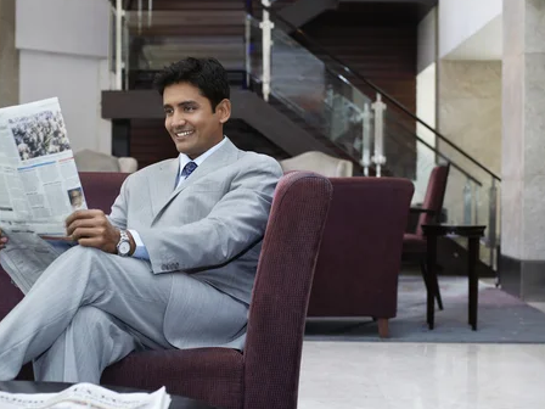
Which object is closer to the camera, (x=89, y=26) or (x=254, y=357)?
(x=254, y=357)

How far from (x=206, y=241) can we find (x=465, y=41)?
792 centimetres

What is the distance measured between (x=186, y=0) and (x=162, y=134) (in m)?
2.96

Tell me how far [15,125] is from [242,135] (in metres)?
9.92

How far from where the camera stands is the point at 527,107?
24.5 ft

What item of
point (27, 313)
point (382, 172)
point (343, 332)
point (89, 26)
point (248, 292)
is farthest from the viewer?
point (89, 26)

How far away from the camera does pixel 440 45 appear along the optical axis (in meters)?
11.2

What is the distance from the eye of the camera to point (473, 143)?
11015 mm

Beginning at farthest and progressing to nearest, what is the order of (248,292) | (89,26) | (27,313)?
1. (89,26)
2. (248,292)
3. (27,313)

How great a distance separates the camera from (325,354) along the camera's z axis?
16.0ft

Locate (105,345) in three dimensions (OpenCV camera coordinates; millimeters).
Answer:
(-404, 339, 2307)

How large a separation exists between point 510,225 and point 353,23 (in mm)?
5770

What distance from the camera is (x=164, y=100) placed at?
2.81 m

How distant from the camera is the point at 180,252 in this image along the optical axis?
2.41 m

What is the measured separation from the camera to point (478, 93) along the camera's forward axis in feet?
36.4

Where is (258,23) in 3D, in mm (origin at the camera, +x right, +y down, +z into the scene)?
(-150, -1933, 10170)

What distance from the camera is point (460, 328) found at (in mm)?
5824

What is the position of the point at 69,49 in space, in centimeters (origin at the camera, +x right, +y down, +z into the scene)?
(-249, -191, 1171)

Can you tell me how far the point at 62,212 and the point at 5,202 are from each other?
0.16 meters

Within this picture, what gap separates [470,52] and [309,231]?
866 cm

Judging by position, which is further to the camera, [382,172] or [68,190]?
[382,172]

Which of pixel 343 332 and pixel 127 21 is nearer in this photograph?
pixel 343 332

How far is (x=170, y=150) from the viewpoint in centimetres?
1299
